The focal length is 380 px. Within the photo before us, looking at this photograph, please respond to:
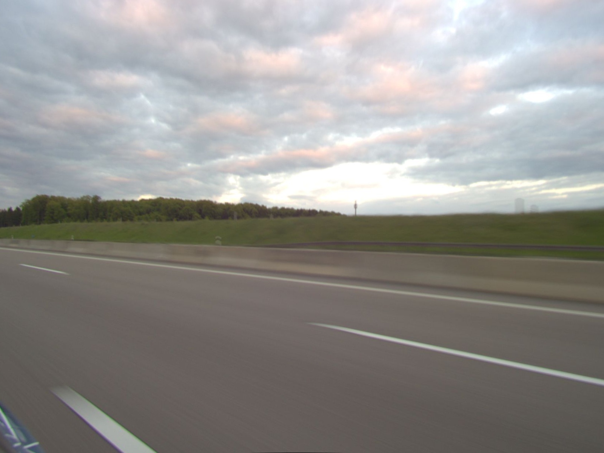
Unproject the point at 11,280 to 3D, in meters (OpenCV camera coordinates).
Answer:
(-9.26, 1.68, 11.94)

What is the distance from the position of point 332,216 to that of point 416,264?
34.8 metres

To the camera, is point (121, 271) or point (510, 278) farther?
point (121, 271)

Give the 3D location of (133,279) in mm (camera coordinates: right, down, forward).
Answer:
(-5343, 1638, 11929)

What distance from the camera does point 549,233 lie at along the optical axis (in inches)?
1091

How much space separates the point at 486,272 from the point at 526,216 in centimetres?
2548

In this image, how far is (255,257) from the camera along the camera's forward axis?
46.8 feet

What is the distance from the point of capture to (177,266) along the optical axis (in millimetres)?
16315

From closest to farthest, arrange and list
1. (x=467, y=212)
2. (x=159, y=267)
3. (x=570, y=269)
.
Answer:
1. (x=570, y=269)
2. (x=159, y=267)
3. (x=467, y=212)

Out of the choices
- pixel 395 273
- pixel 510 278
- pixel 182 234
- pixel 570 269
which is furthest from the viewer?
pixel 182 234

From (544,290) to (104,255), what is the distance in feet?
74.8

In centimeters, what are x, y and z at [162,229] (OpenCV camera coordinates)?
(-2471, 57, 6643)

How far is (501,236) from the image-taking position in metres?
29.3

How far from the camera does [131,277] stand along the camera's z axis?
12.6 m

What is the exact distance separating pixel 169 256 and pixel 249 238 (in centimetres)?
2971

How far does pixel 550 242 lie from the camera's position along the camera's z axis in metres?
26.7

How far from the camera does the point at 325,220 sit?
1734 inches

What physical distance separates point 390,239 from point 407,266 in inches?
998

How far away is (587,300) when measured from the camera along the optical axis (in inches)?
297

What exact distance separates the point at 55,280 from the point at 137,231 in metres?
64.6

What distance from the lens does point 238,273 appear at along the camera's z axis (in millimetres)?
13461

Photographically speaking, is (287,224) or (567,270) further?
(287,224)
